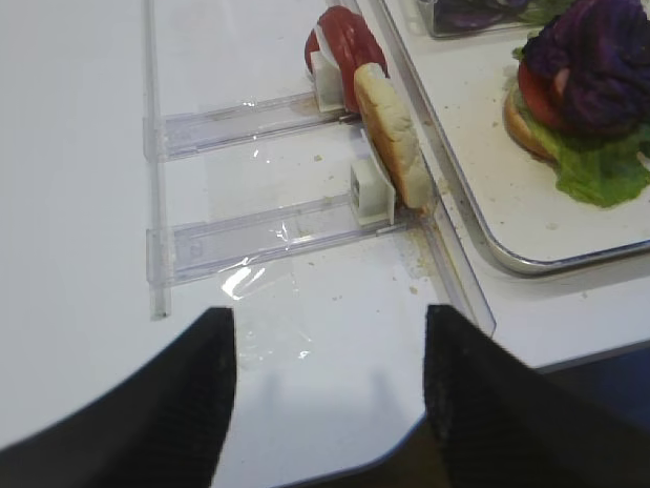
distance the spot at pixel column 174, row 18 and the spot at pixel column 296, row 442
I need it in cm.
38.1 cm
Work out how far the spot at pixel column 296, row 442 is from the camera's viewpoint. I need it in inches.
10.6 in
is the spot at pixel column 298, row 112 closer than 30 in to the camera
yes
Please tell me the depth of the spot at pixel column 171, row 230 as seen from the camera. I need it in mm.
340 mm
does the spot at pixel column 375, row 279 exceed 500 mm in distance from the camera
no
